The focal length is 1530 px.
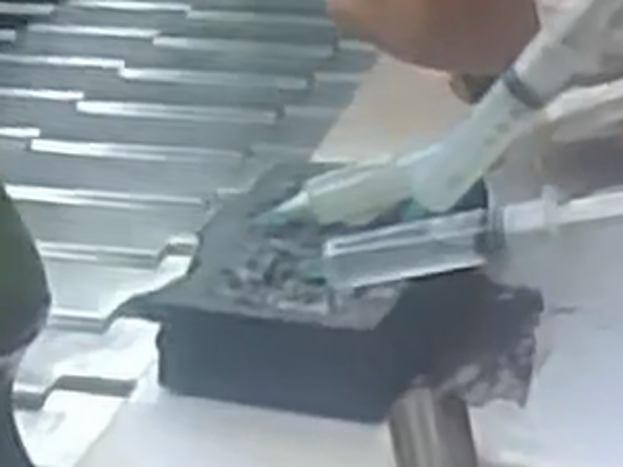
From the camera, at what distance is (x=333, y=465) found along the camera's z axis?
46.0cm

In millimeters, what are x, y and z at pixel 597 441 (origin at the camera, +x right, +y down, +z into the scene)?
(88, 64, 467)

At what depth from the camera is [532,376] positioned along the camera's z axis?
0.500 meters

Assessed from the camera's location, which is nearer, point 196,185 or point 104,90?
point 196,185

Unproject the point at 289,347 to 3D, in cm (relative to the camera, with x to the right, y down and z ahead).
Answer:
(-0.7, 3.6, 47.6)

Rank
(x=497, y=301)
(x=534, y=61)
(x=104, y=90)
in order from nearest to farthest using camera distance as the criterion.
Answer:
(x=534, y=61) → (x=497, y=301) → (x=104, y=90)

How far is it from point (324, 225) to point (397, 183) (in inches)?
1.15

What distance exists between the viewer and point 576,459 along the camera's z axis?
458mm

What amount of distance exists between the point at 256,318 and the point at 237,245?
4.8 centimetres

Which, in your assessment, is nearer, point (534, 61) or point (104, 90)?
point (534, 61)

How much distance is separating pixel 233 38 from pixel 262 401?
580mm

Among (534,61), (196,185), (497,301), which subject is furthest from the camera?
(196,185)

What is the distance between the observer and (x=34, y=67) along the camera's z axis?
3.342 ft

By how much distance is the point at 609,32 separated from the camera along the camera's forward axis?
465 mm

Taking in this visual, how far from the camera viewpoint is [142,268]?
0.722 meters

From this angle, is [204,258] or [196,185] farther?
[196,185]

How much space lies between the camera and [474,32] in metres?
0.581

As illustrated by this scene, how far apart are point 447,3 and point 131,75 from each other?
423 millimetres

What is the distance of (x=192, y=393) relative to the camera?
0.497 metres

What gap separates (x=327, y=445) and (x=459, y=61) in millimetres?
188

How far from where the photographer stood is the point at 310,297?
1.611ft

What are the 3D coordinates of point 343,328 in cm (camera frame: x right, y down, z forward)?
(1.0, 3.0, 47.2)
